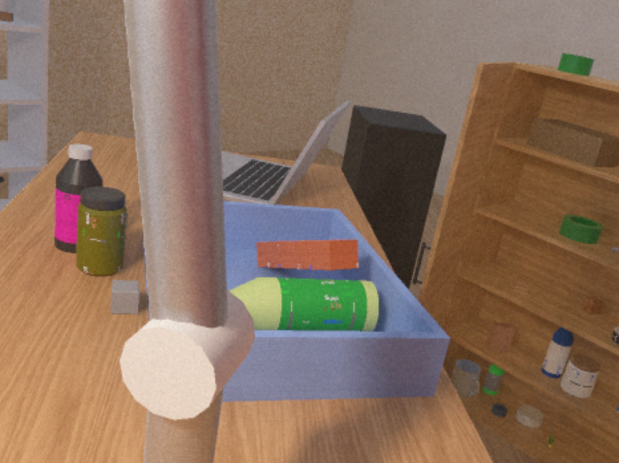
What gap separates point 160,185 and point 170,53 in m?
0.064

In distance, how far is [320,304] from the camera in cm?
76.6

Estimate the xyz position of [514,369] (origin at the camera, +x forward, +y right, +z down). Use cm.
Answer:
(201.3, 64.0, 43.1)

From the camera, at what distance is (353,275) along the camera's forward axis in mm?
935

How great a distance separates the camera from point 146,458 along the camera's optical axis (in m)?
0.394

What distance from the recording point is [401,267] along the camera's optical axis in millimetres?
2377

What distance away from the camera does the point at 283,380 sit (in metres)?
0.657

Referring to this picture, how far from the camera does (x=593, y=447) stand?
2.066 m

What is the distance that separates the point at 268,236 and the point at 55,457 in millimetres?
534

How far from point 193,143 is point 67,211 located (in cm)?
62.6

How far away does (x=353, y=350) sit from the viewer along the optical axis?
666 millimetres

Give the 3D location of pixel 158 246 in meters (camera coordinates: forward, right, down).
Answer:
(0.341, -0.078, 0.008)

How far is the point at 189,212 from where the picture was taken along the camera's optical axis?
0.334 m

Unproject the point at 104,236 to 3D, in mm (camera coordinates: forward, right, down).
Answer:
(834, -260, 7)

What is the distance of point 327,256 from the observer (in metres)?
0.803

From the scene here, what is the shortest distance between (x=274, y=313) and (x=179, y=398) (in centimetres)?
39.6

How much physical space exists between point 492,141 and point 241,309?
170.3 centimetres
